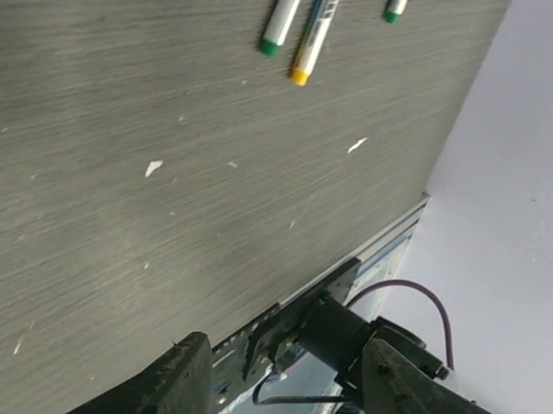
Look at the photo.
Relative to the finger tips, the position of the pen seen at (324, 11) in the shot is higher.
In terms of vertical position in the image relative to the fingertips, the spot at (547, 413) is further down.
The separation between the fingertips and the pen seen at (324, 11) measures 8.2 in.
